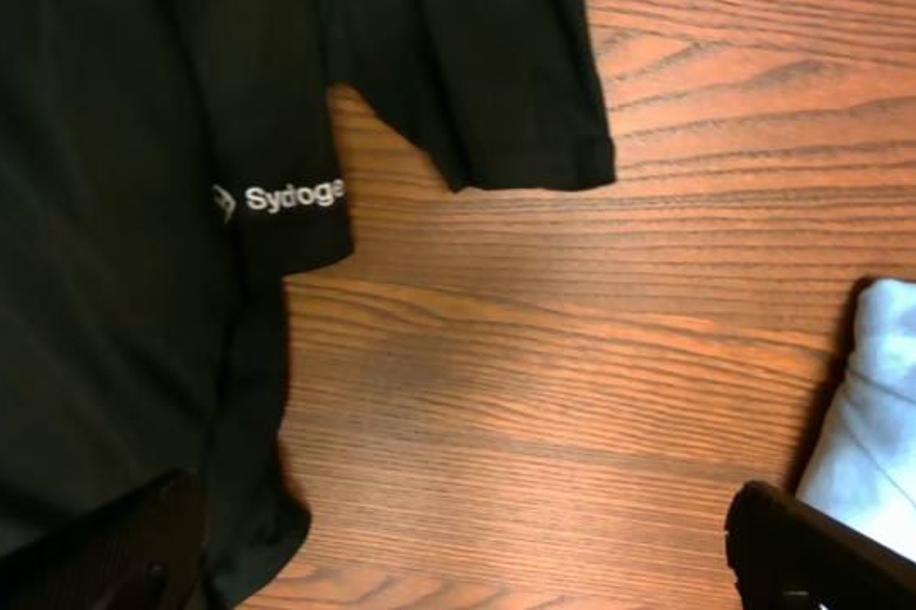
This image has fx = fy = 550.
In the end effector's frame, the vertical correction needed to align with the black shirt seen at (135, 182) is 2 centimeters up.
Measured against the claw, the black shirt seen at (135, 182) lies left.
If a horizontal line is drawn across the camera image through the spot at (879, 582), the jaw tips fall above it.
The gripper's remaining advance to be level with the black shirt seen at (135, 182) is 14 centimeters.
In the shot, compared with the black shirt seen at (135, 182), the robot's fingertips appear lower.
